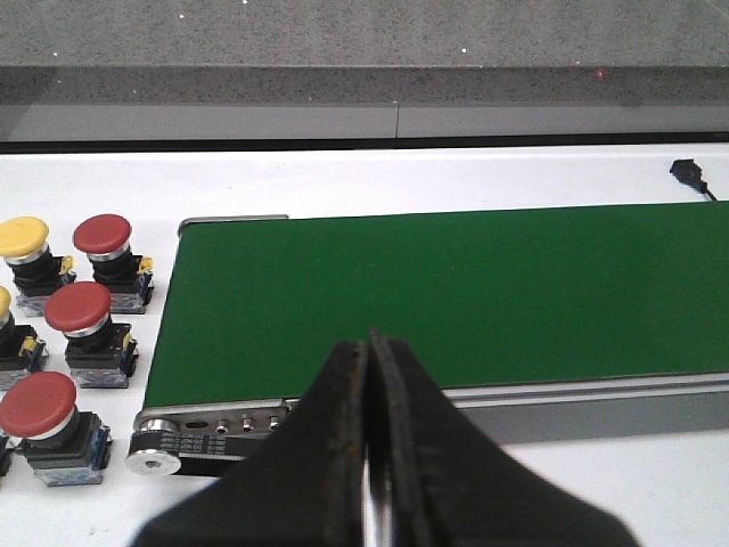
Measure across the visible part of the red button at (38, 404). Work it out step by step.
Real size ~ 3.5 cm
Edge pixels: (38, 373), (38, 434)
Size in pixels = 434 - 373 = 61 px
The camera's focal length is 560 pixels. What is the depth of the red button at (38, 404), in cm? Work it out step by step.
Depth = focal length * real size / size in pixels = 560 * 3.5 / 61 = 32.1 cm
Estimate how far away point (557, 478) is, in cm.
35.5
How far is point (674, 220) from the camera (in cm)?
42.1
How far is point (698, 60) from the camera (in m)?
0.546
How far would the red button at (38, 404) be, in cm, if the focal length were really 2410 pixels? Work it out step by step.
Depth = focal length * real size / size in pixels = 2410 * 3.5 / 61 = 138.3 cm
